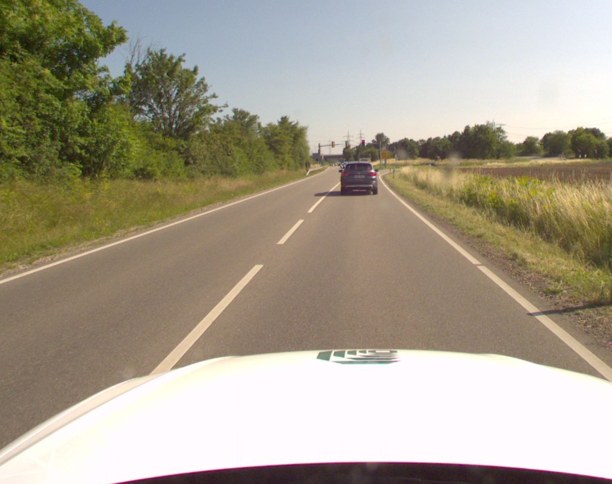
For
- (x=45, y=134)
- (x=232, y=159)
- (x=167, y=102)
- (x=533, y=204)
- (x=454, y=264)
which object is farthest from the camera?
(x=232, y=159)

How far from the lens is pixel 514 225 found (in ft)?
39.4

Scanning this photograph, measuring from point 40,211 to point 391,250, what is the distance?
9.84 m

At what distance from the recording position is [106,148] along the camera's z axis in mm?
18233

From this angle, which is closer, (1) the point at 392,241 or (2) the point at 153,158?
(1) the point at 392,241

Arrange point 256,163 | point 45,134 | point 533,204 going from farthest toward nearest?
point 256,163 > point 45,134 > point 533,204

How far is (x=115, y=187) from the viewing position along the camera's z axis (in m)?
19.0

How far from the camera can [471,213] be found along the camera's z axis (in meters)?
14.2

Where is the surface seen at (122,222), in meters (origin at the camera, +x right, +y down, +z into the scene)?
(-4.73, -0.58, 13.46)

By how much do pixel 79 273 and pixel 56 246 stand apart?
3176mm

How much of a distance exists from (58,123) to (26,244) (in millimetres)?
8410

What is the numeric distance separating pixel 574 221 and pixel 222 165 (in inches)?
1045

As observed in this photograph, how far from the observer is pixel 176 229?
12.3 m

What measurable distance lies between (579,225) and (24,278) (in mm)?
8988

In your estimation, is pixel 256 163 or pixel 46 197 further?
pixel 256 163

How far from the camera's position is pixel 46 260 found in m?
8.76

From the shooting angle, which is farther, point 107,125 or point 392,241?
point 107,125

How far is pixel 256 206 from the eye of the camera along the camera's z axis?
710 inches

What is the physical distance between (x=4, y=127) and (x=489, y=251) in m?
12.4

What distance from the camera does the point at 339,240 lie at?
9.84 m

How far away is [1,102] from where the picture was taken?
44.9 ft

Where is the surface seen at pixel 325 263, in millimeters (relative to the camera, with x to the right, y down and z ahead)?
(323, 295, 7710)

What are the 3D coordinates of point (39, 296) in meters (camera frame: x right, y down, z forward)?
(-3.13, 0.58, 6.36)
